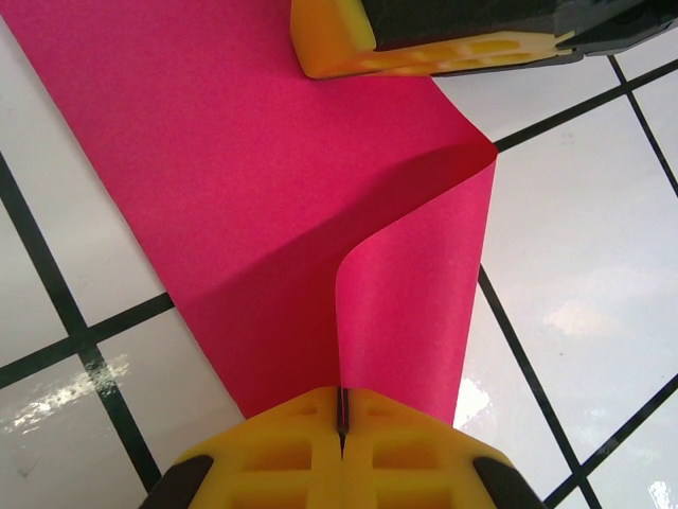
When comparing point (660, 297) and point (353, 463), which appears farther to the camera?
point (660, 297)

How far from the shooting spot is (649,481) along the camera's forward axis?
5.26 inches

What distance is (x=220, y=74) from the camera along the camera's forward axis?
0.108m

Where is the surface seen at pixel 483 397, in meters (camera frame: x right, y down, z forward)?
(0.042, 0.040, 0.119)

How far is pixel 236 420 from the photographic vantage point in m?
0.098

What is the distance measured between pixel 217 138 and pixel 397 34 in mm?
51

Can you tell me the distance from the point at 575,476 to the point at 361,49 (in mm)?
134

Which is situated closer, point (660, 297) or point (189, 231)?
point (189, 231)

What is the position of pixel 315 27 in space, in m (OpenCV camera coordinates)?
(-0.005, -0.054, 0.097)

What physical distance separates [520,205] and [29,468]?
0.144 m

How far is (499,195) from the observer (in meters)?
0.133

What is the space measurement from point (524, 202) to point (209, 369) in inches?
4.25

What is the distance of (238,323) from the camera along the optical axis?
0.328 ft

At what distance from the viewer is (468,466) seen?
61mm

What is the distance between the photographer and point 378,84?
12.3cm

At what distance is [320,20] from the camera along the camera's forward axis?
0.307ft
